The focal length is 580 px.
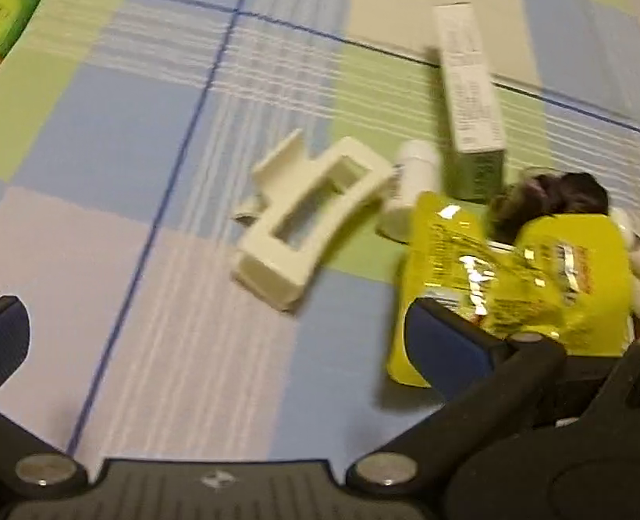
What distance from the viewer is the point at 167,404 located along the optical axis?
21.9 cm

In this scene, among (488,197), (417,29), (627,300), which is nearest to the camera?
(627,300)

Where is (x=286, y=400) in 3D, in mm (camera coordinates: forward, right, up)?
(232, -12, -57)

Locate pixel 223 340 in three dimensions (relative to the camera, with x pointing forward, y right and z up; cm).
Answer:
(23.9, -3.9, -3.4)

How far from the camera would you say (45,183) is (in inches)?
9.99

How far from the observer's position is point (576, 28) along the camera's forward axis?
17.20 inches

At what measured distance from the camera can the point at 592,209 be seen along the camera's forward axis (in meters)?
0.27

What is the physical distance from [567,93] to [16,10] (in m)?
0.57

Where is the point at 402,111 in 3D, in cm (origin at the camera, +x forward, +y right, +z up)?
(33.5, 5.0, 8.6)

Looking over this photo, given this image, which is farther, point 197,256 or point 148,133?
point 148,133

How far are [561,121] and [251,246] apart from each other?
0.819 ft

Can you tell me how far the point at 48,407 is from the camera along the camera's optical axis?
0.671ft

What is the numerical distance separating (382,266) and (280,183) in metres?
0.07

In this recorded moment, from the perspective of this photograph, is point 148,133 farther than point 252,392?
Yes

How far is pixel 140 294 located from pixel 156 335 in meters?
0.02

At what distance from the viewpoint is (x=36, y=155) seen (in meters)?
0.26

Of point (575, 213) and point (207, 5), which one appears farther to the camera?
point (207, 5)

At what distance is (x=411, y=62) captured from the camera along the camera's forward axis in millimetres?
361

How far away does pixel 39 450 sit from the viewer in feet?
0.21

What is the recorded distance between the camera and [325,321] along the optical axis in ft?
0.83

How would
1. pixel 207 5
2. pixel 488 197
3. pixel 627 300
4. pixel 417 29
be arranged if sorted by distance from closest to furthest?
1. pixel 627 300
2. pixel 488 197
3. pixel 207 5
4. pixel 417 29

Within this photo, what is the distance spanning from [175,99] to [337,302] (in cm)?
14.1

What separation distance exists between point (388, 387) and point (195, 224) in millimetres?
114
